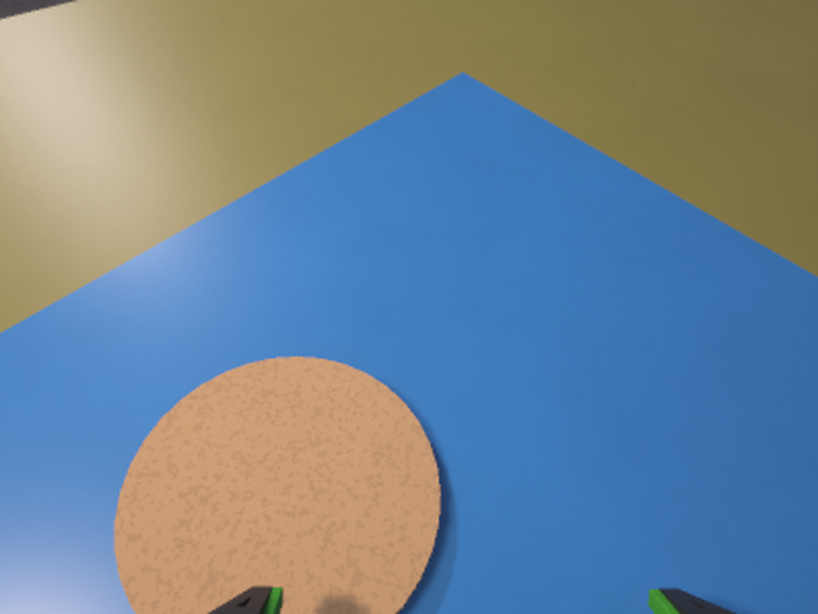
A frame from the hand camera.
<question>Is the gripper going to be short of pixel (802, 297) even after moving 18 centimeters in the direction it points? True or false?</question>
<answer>False.</answer>
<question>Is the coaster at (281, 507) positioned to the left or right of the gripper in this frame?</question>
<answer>Left.</answer>
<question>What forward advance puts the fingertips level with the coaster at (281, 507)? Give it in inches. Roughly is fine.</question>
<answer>1 inch.</answer>
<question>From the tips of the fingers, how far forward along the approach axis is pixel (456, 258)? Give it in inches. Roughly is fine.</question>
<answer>4 inches.</answer>
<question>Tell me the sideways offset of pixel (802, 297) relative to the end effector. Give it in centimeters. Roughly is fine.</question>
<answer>13 centimeters to the right.</answer>
